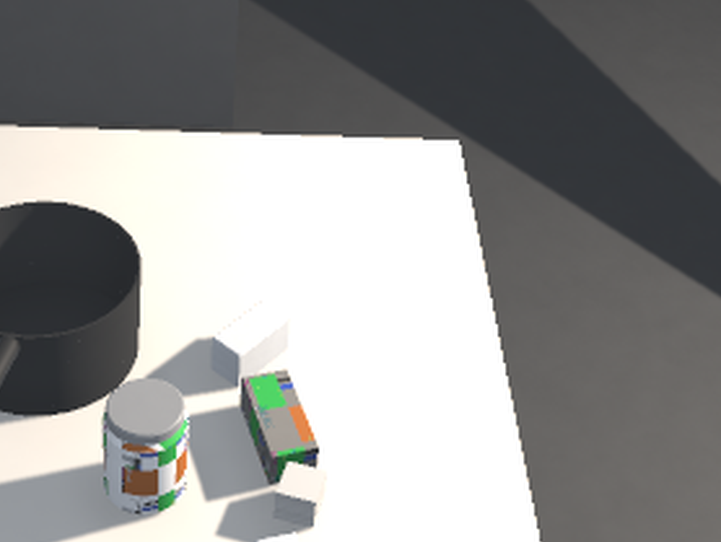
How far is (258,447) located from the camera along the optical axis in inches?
56.42

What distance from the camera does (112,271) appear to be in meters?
1.545

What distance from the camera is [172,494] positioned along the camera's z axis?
1.366m

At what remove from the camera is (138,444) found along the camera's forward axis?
1.304 metres

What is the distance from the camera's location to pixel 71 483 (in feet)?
4.571

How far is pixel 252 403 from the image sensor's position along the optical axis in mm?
1431

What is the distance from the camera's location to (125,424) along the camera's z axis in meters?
1.304

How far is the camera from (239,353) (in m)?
1.470

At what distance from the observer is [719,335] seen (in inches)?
102.57
